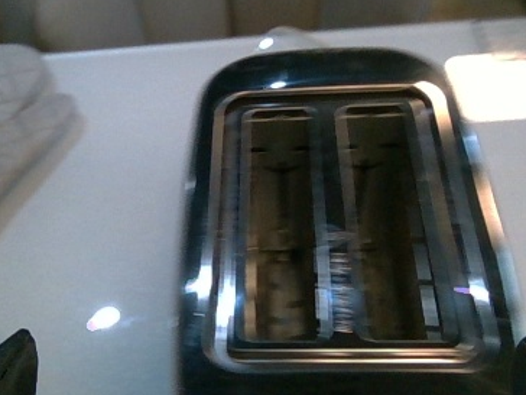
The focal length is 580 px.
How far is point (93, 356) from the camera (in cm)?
45.5
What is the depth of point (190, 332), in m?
0.254
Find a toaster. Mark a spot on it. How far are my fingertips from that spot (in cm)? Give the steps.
Where the fingertips would meet: pixel (270, 354), depth ≈ 10.0 cm
Toaster: pixel (348, 323), depth ≈ 24.8 cm
Ahead = object depth − fingertip depth = 24.8 − 10.0 = 14.8 cm
Right of the fingertips ≈ 4.5 cm
Down from the fingertips ≈ 2.0 cm
Straight-line distance = √(ahead² + right² + down²) = √(14.8² + 4.5² + 2.0²) = 15.6 cm
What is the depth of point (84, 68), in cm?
65.7
